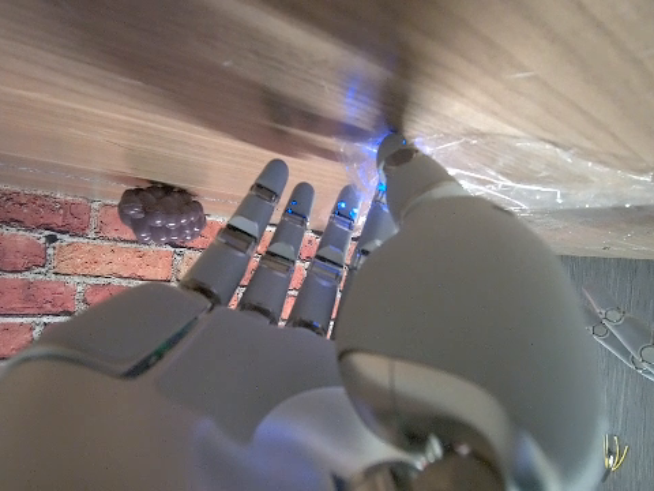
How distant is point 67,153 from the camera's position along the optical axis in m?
0.237

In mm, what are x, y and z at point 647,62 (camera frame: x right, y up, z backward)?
(81, 42, -77)

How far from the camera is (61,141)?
20.4 cm

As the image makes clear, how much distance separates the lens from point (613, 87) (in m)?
0.088

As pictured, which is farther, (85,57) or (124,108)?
(124,108)

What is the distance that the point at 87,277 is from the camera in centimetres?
55.1

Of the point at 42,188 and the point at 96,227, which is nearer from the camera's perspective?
the point at 42,188

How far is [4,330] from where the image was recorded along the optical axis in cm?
50.2

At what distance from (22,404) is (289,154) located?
0.153m

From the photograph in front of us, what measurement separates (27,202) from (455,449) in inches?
27.79

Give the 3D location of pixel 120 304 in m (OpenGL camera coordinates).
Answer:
(-0.045, -0.012, -0.066)

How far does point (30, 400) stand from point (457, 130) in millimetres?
143

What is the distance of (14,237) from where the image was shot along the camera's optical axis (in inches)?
19.93

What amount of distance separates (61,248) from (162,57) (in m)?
0.602

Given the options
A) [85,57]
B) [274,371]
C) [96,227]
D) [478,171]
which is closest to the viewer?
[274,371]

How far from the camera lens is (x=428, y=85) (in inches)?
3.80

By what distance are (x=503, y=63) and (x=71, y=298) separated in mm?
691

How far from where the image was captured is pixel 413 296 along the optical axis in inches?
2.03

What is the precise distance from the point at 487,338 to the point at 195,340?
55 mm

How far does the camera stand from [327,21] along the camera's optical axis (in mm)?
75

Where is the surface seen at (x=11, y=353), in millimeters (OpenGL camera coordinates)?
(-528, -169, -508)

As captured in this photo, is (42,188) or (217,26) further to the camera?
(42,188)

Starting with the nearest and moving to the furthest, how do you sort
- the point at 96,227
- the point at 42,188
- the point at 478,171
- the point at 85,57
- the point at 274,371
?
the point at 274,371 < the point at 85,57 < the point at 478,171 < the point at 42,188 < the point at 96,227
